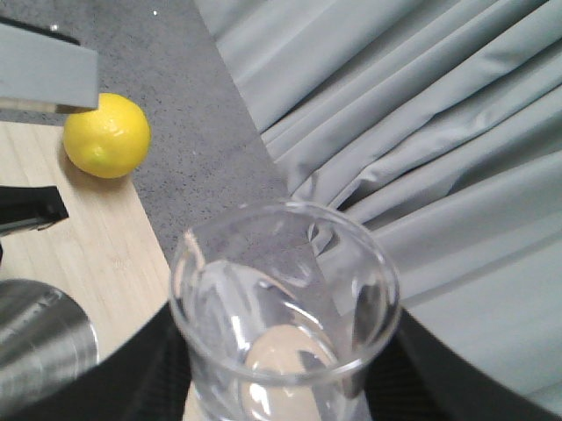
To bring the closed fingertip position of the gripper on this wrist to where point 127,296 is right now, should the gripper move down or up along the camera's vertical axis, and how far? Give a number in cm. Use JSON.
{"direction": "down", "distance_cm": 4.4}

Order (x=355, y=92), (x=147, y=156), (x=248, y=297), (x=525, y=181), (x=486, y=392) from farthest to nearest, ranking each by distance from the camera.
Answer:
(x=355, y=92), (x=525, y=181), (x=147, y=156), (x=248, y=297), (x=486, y=392)

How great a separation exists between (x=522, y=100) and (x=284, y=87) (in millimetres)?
347

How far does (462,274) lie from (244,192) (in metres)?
0.336

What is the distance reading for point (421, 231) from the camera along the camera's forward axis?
2.000 ft

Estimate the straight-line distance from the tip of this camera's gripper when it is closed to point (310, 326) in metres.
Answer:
0.023

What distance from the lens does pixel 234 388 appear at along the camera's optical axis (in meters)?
0.087

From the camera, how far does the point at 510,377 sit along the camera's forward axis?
1.850 ft

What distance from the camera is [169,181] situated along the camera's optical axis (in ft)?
1.587

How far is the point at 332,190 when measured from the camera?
2.175ft

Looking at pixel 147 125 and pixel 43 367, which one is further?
pixel 147 125

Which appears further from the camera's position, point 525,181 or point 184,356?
point 525,181

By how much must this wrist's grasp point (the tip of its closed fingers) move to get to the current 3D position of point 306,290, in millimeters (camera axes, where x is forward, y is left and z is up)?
(24, -7, 2)

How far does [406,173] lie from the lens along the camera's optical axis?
0.614 metres

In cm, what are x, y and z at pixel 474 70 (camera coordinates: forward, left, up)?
(55.9, -24.6, 16.9)

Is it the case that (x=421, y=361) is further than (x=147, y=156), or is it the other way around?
(x=147, y=156)

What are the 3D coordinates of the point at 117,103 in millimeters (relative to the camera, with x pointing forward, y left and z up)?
(349, 135, 79)

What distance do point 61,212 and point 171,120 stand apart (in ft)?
1.132

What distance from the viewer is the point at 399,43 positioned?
625 millimetres

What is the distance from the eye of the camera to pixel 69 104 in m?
0.146

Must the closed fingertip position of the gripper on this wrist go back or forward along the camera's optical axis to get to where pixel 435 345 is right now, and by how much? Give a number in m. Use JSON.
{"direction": "back", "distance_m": 0.034}

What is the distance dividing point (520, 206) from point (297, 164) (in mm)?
323

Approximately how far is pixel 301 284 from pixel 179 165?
1.325ft

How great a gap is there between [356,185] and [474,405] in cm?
57.5

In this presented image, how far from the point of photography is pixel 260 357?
12.9 centimetres

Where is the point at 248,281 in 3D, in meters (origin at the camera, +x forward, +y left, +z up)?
(0.124, 0.010, -0.023)

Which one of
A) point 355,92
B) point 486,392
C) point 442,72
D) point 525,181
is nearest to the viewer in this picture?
point 486,392
